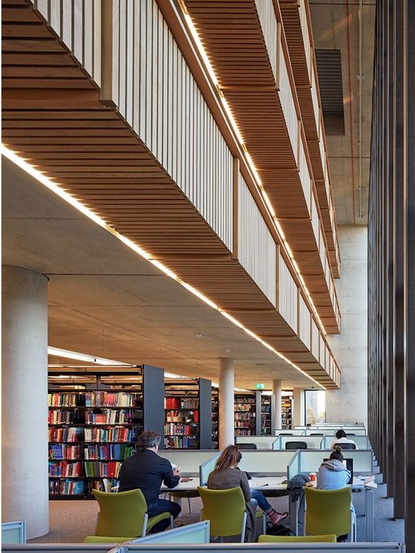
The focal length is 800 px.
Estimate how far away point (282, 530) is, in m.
7.352
